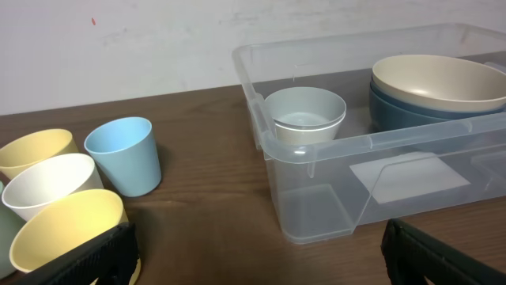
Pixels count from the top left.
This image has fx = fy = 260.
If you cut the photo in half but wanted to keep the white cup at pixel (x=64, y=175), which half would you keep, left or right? Left
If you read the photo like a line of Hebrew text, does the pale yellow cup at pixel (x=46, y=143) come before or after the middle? After
